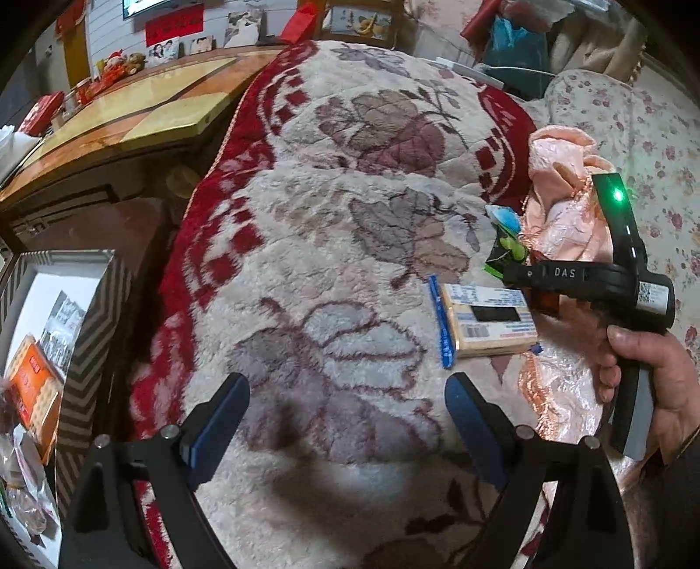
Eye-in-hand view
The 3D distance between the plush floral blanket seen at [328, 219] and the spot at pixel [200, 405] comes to 19.4 centimeters.
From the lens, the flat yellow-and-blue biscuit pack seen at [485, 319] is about 19.3 centimeters away.
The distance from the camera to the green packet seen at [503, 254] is 24.5 centimeters.
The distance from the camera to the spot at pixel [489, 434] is 7.0 centimeters.
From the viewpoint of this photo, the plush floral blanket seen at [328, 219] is 23.6 centimeters away.
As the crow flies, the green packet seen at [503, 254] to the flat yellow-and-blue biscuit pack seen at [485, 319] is 9.9 centimeters.
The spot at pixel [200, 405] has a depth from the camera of 8.3 centimeters.
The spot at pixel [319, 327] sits 18.4 centimeters from the camera.
